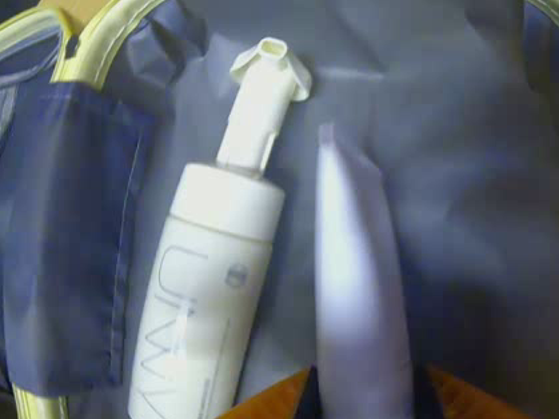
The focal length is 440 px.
Of the surface at (255, 58) and the surface at (552, 72), nearest the camera position is the surface at (552, 72).
Of the surface at (440, 386) and the surface at (476, 242), the camera is closer to the surface at (440, 386).
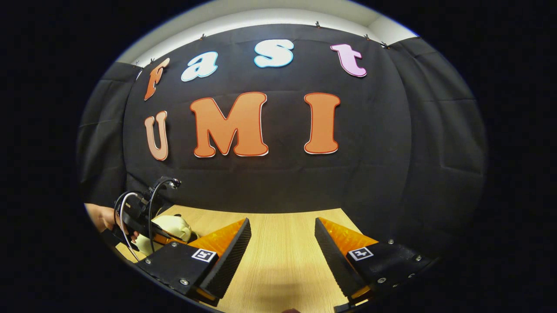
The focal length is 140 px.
Of the surface at (374, 204) and the surface at (380, 133), nearest the camera position is the surface at (380, 133).
